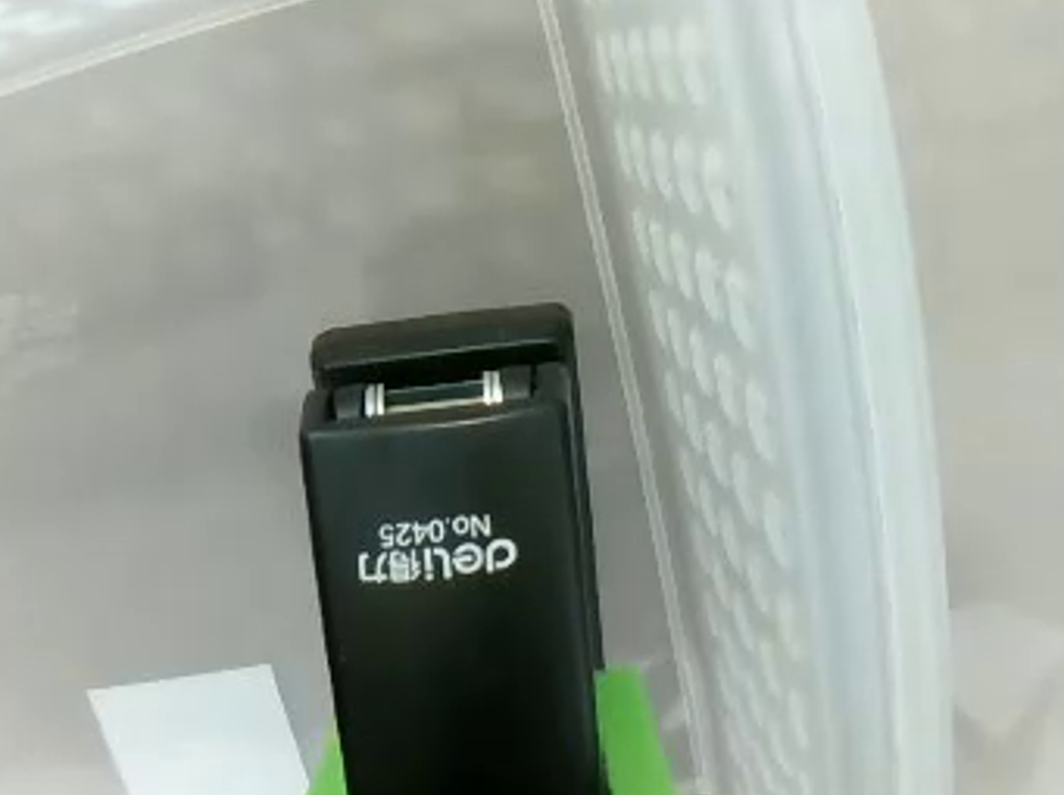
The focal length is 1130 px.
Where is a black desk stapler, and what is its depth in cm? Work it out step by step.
Position in the image: (453, 696)
Edges: (337, 739), (598, 716)
Apparent size = √((598 - 337)² + (739 - 716)²) = 262 px
Actual size ≈ 2.8 cm
Distance = focal length · actual size / apparent size = 1130 · 2.8 / 262 = 12.1 cm
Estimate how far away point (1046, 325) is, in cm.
16.2
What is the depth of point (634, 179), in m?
0.149
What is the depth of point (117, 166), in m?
0.164
